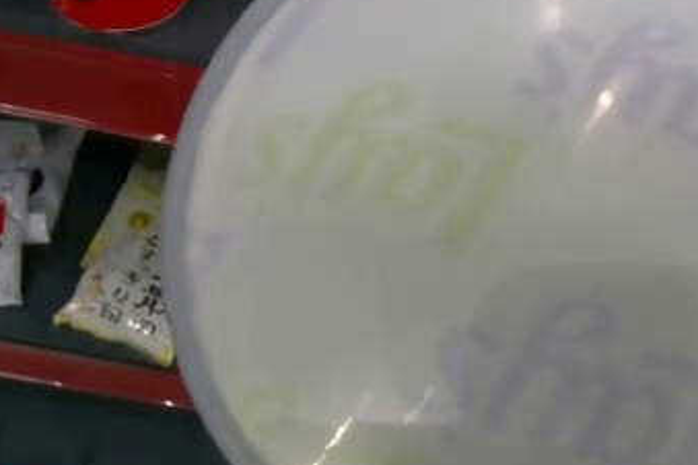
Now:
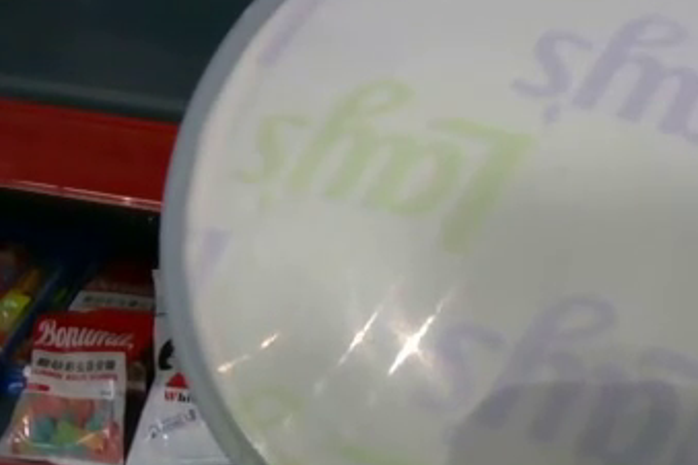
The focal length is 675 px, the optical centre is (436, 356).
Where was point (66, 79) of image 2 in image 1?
out of view
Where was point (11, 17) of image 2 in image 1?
out of view
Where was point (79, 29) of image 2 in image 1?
out of view
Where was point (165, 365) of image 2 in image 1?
out of view
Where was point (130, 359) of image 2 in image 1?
out of view
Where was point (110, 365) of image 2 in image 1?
out of view
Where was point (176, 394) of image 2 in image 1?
out of view
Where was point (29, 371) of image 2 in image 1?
out of view
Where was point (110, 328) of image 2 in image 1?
out of view
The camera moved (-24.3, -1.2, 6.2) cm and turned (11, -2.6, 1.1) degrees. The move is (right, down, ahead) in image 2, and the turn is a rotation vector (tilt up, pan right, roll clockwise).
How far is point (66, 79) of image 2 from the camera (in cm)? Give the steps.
In image 1: out of view, so can't triangulate
Depth ≈ 31.2 cm
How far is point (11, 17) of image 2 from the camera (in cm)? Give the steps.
In image 1: out of view, so can't triangulate
Depth ≈ 34.7 cm
